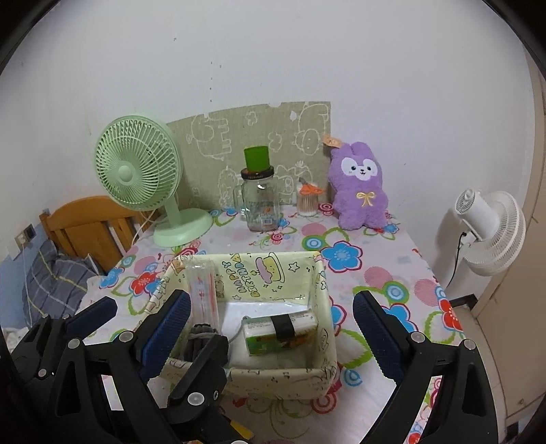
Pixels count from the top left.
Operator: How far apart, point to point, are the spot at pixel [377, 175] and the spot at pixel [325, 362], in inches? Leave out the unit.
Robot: 16.7
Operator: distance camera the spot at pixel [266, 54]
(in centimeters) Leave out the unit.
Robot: 36.9
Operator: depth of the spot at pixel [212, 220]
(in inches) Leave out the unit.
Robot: 21.5
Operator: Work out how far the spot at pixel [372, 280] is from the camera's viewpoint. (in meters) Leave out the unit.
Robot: 0.317
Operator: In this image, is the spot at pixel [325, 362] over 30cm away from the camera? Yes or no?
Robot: no
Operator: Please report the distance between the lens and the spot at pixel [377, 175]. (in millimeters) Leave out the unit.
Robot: 428
